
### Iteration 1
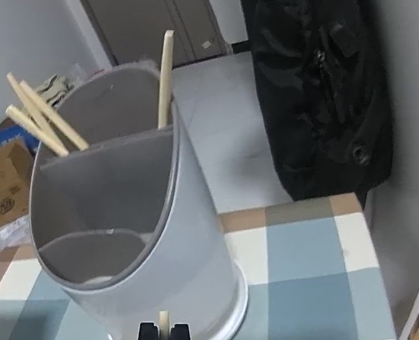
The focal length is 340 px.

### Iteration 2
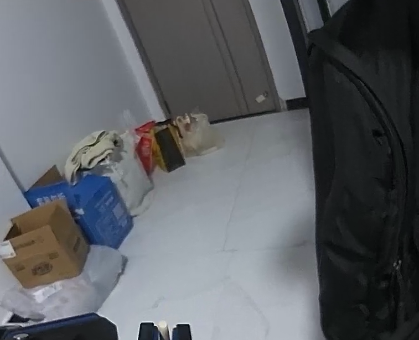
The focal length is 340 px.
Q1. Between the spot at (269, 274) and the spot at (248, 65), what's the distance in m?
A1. 1.64 metres

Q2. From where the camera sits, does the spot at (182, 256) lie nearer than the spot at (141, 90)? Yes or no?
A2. yes

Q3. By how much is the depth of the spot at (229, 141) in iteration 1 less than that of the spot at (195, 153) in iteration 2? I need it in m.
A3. 0.70 metres

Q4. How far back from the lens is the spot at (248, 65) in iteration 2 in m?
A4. 2.28 metres

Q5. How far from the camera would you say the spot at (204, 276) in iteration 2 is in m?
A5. 1.10 metres

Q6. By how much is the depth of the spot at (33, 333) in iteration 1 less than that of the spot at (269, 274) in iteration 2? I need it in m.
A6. 0.76 metres

